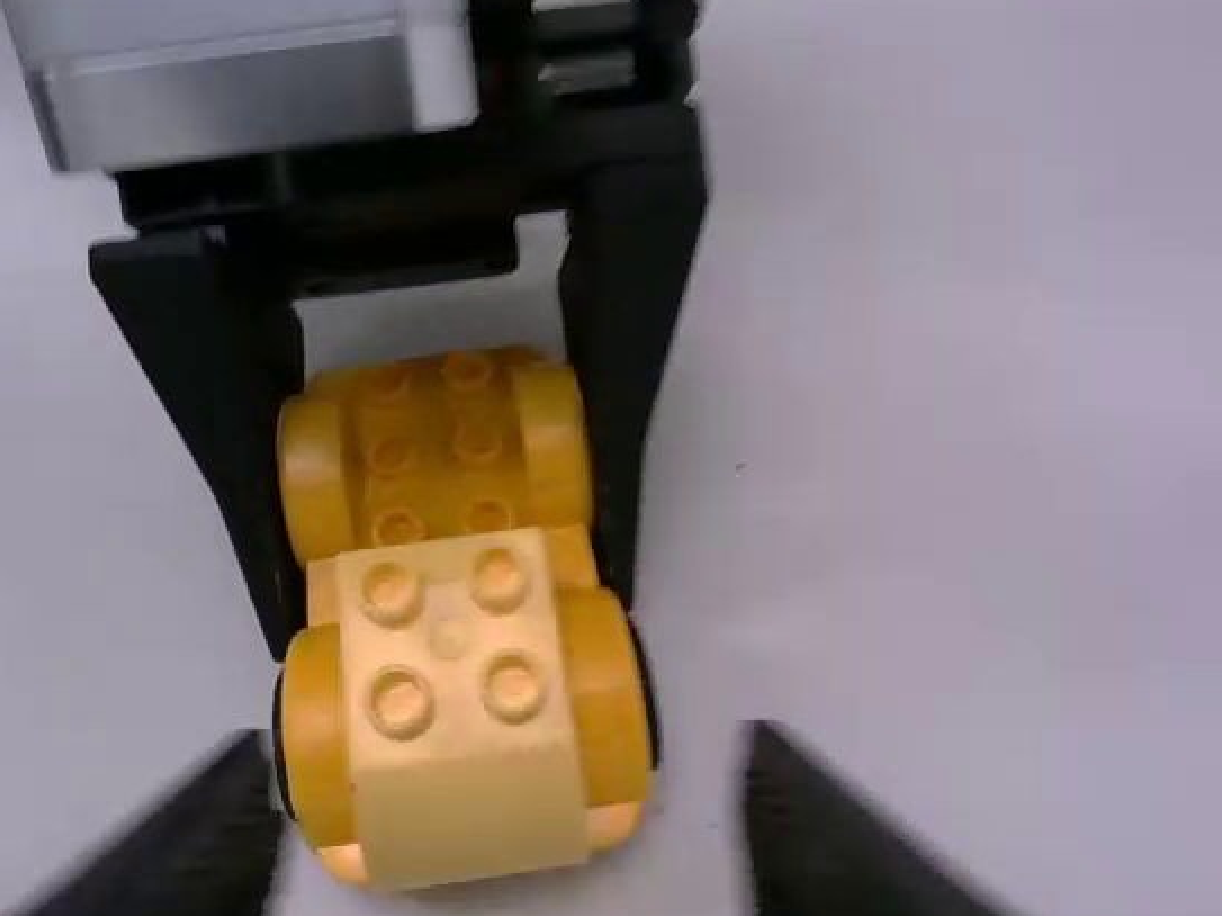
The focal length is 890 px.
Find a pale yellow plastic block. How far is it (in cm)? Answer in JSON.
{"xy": [469, 788], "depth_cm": 12.3}
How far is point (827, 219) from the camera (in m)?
0.238
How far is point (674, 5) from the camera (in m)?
0.134
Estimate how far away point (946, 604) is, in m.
0.173
